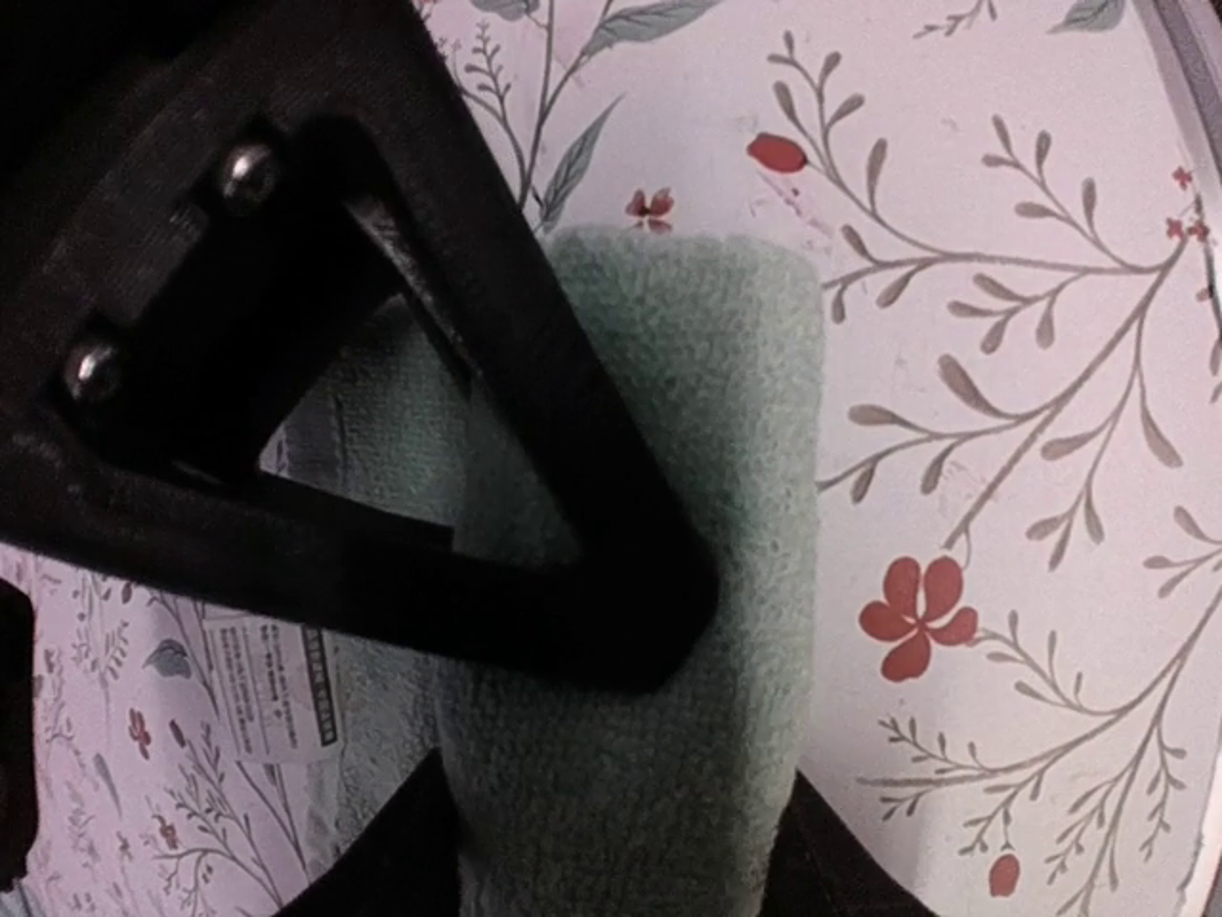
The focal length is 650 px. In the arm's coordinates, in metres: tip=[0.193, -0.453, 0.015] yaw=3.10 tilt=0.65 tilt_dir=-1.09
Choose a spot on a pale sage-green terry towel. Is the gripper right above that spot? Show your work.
Pale sage-green terry towel: at (608, 807)
Going straight down, the gripper lands at: (607, 778)
Gap right in the image ≈ 0.005 m
Gap up in the image ≈ 0.001 m
Image right, in the arm's axes = (cos(yaw), sin(yaw)) = (cos(3.10), sin(3.10)) = (-0.999, 0.042)
Image up, in the arm's axes = (-sin(yaw), cos(yaw)) = (-0.042, -0.999)
Move = gap right * image right + gap up * image up = 0.005 * (-0.999, 0.042) + 0.001 * (-0.042, -0.999) = (-0.005, -0.001) m
New position = tip + move = (0.193, -0.453) + (-0.005, -0.001) = (0.188, -0.454) m
Distance to move = sqrt((-0.005)^2 + (-0.001)^2) = 0.005 m
Lined up (within 0.02 m)? 0.005 < 0.02, so yes
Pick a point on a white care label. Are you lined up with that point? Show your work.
White care label: at (302, 725)
Going straight down, the gripper lands at: (607, 778)
Gap right in the image ≈ -0.081 m
Gap up in the image ≈ -0.008 m, after correcting for the viewing angle (in raw pixels, the point is above the landing spot)
Image right, in the arm's axes = (cos(yaw), sin(yaw)) = (cos(3.10), sin(3.10)) = (-0.999, 0.042)
Image up, in the arm's axes = (-sin(yaw), cos(yaw)) = (-0.042, -0.999)
Move = gap right * image right + gap up * image up = -0.081 * (-0.999, 0.042) + (-0.008) * (-0.042, -0.999) = (0.081, 0.005) m
New position = tip + move = (0.193, -0.453) + (0.081, 0.005) = (0.274, -0.448) m
Distance to move = sqrt(0.081^2 + 0.005^2) = 0.081 m
Lined up (within 0.02 m)? 0.081 >= 0.02, so no
